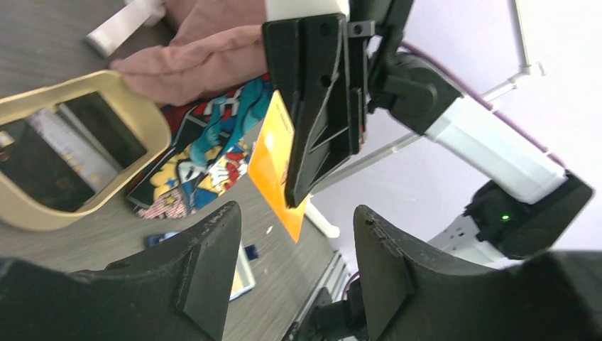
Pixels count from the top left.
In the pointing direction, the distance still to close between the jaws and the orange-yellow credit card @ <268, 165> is 2.2 cm.
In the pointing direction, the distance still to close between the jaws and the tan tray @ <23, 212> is 3.5 cm.
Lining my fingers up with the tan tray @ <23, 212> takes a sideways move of 19.5 cm left.
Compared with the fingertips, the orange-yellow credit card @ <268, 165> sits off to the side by 1.4 cm left.
